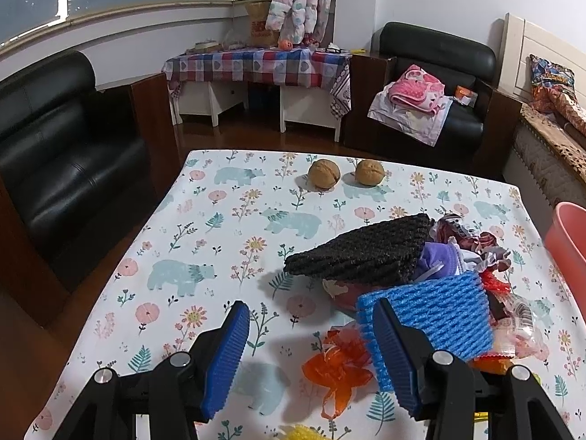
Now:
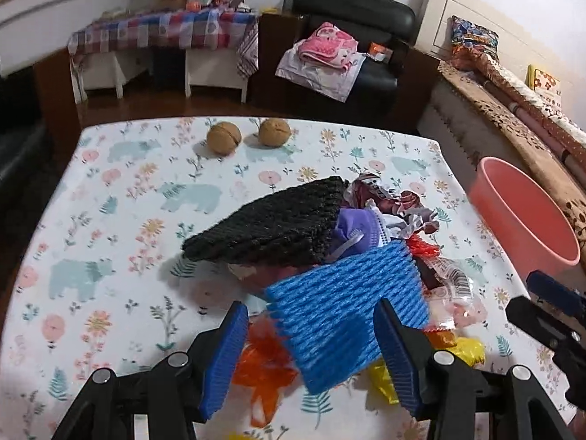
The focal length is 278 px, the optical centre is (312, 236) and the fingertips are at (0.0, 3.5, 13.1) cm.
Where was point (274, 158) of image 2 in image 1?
[369, 196]
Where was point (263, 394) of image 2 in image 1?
[338, 392]
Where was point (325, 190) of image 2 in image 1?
[414, 225]
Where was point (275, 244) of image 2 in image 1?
[369, 265]
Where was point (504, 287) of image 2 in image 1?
[568, 329]
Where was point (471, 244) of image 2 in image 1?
[541, 287]
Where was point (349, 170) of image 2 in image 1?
[435, 212]
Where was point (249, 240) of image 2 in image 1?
[347, 260]
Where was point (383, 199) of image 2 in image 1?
[463, 238]
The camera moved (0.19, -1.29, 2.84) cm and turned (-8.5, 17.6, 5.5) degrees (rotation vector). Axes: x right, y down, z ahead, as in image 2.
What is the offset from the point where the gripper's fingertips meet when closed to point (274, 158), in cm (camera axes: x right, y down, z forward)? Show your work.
Same point in image 1: (369, 196)
Lens distortion: small
Corrected for the turn = (369, 196) rotated by (8.5, -17.6, -5.5) degrees = (277, 152)
Parallax in y = 152 − 158 = -6 px, too small to triangulate
Depth ≈ 29.9 cm
Right of the camera ≈ -4.3 cm
Down from the camera ≈ -8.7 cm
Offset = (right, down, depth) − fingertips = (-4.3, -8.7, 29.9) − (0.0, 3.5, 13.1) = (-4.3, -12.2, 16.8) cm
Between the fingers? no
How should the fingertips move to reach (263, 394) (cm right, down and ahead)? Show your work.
Same point in image 1: (338, 392)
Lens distortion: large, but it has little effect on this depth
Corrected for the turn = (338, 392) rotated by (8.5, -17.6, -5.5) degrees = (265, 344)
Parallax in y = 344 − 394 = -50 px
Pixels from centre = 344 − 236 = 108 px
Depth = (focal length × move down − pixels from centre × move ahead) ÷ parallax = (278 × (-1.29) − 108 × 2.84) ÷ (-50) = (-358.62 − 306.72) ÷ (-50) = -665.34 ÷ (-50) = 13.3 cm
Right of the camera ≈ -2.7 cm
Down from the camera ≈ 8.6 cm
Offset = (right, down, depth) − fingertips = (-2.7, 8.6, 13.3) − (0.0, 3.5, 13.1) = (-2.7, 5.1, 0.2) cm
Between the fingers? no
